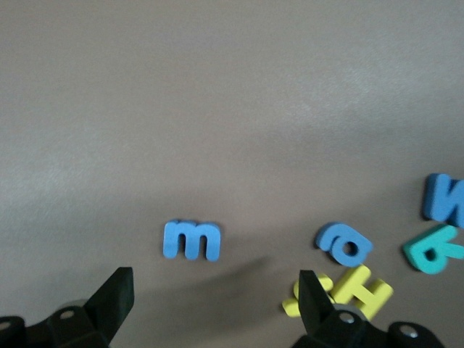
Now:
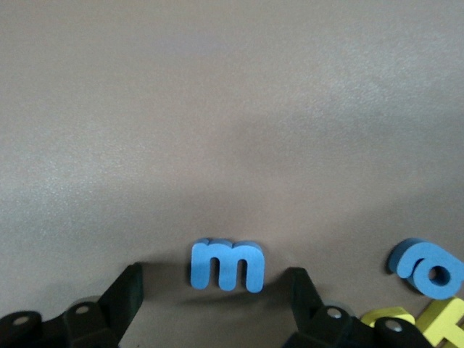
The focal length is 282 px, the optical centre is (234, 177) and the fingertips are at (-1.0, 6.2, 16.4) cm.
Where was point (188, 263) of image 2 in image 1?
[162, 238]
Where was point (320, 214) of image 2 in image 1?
[265, 202]
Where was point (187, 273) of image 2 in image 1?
[160, 246]
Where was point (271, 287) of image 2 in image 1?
[225, 257]
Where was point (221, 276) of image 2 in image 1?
[186, 248]
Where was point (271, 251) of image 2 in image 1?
[226, 230]
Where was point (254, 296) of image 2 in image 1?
[212, 264]
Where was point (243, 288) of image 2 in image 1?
[203, 257]
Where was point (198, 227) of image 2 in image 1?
[170, 210]
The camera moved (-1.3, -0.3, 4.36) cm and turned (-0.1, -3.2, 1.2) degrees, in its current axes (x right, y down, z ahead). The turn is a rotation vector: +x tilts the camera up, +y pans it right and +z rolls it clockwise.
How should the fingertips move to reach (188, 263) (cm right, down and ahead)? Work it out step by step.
In image 1: (162, 238)
Lens distortion: small
With the camera's turn undone = (162, 238) rotated by (0.1, 3.2, -1.2) degrees = (180, 238)
Disparity in y = 238 - 263 = -25 px
Pixels from centre = 238 - 177 = 61 px
Depth = (focal length * move down - pixels from centre * move ahead) / disparity = (282 * (-0.3) - 61 * 4.36) / (-25) = (-84.6 - 265.96) / (-25) = -350.56 / (-25) = 14.0 cm
Right of the camera = (x - centre x) * depth / focal length = (188 - 234) * 14.0 / 282 = -2.3 cm
Down from the camera = (y - centre y) * depth / focal length = (263 - 177) * 14.0 / 282 = 4.3 cm
Offset = (right, down, depth) - fingertips = (-2.3, 4.3, 14.0) - (-1.0, 6.2, 16.4) = (-1.3, -1.9, -2.4) cm
Between the fingers? no
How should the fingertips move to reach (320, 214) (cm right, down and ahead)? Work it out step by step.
In image 1: (265, 202)
Lens distortion: small
With the camera's turn undone = (265, 202) rotated by (0.1, 3.2, -1.2) degrees = (282, 201)
Disparity in x = 282 - 320 = -38 px
Pixels from centre = 282 - 234 = 48 px
Depth = (focal length * move right - pixels from centre * move ahead) / disparity = (282 * (-1.3) - 48 * 4.36) / (-38) = (-366.6 - 209.28) / (-38) = -575.88 / (-38) = 15.2 cm
Right of the camera = (x - centre x) * depth / focal length = (320 - 234) * 15.2 / 282 = 4.6 cm
Down from the camera = (y - centre y) * depth / focal length = (214 - 177) * 15.2 / 282 = 2.0 cm
Offset = (right, down, depth) - fingertips = (4.6, 2.0, 15.2) - (-1.0, 6.2, 16.4) = (5.6, -4.2, -1.2) cm
Between the fingers? no
